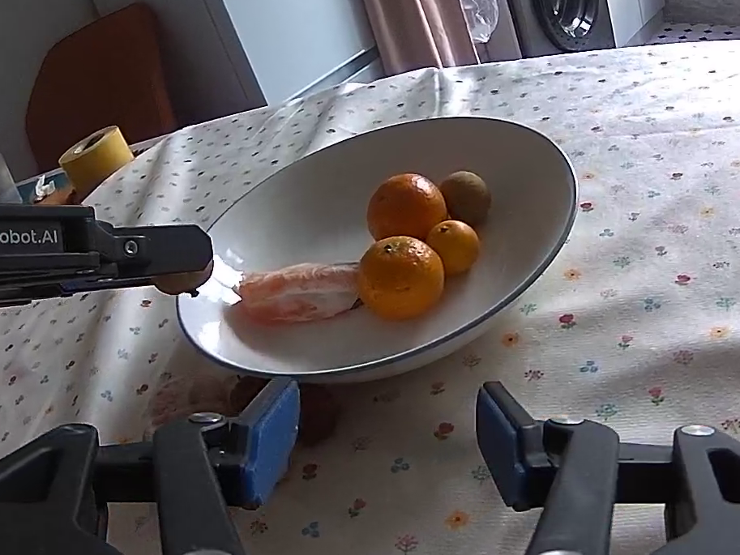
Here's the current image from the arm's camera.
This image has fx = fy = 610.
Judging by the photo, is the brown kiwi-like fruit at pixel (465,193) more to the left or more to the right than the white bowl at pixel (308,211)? right
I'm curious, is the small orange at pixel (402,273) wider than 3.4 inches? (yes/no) no
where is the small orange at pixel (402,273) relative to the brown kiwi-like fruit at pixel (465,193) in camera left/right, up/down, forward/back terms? 1.3 inches left, 1.5 inches down and 1.9 inches back
